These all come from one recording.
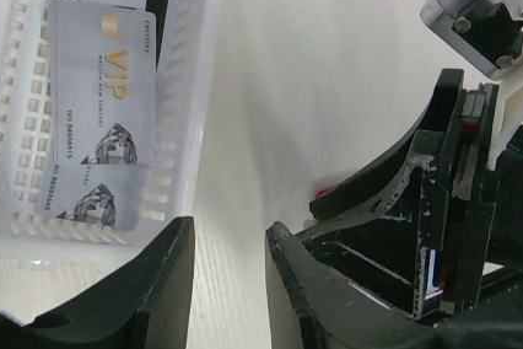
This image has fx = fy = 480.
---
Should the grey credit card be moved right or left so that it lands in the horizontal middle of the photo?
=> right
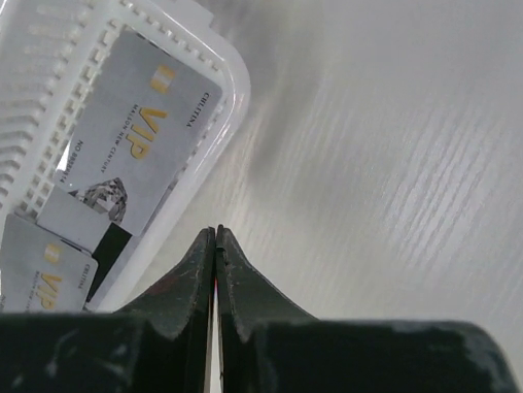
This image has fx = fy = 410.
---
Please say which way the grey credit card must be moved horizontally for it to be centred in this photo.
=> right
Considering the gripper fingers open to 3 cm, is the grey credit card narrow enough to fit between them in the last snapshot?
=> nope
